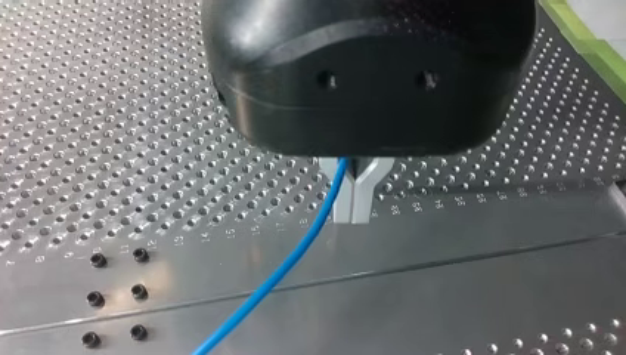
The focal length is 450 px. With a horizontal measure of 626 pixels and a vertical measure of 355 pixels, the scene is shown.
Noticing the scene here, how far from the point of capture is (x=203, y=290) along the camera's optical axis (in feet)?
1.08

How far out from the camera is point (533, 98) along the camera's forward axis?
487 mm

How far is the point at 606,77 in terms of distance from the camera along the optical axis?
51.8cm

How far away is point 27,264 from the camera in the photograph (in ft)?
1.09

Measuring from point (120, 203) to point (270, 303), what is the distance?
154 mm

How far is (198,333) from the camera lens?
0.31 m

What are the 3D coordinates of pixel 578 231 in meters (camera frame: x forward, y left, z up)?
(0.382, -0.220, -0.034)

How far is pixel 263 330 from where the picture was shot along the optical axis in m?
0.31

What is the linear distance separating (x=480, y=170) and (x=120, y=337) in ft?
1.08

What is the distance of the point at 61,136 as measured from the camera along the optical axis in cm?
41.2

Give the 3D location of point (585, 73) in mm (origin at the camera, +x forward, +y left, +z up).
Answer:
(521, -309, 137)

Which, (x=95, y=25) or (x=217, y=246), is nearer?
(x=217, y=246)

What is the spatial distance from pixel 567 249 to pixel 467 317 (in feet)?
0.37

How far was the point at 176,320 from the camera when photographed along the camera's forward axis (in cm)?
31.4

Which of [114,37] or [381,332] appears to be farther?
[114,37]

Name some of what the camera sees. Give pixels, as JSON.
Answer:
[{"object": "blue cable", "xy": [296, 256]}]

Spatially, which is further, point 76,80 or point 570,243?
point 76,80

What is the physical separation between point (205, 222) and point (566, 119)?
37.8 cm
